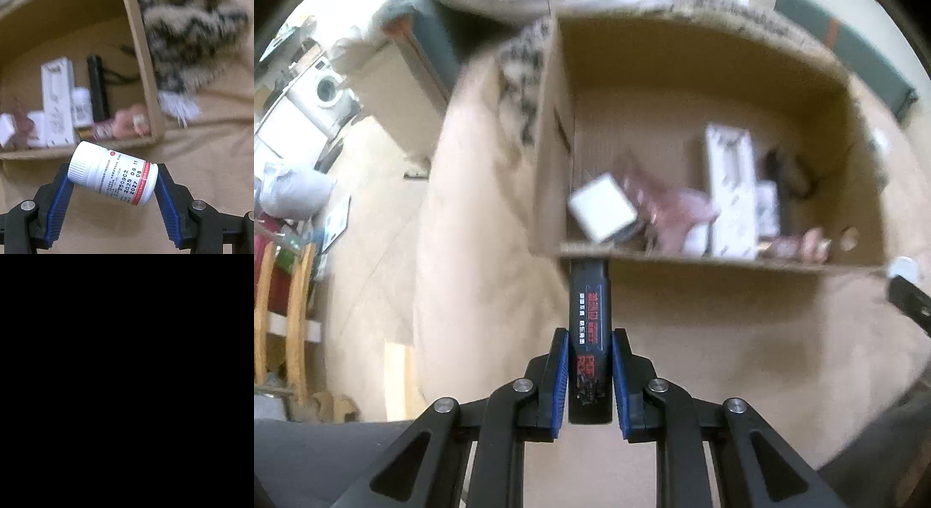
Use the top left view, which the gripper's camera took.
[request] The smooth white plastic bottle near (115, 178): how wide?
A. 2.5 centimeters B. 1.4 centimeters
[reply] A.
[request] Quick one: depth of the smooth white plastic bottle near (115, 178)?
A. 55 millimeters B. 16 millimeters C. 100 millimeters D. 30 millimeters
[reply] C.
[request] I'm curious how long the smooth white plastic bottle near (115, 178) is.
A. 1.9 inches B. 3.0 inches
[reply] A.
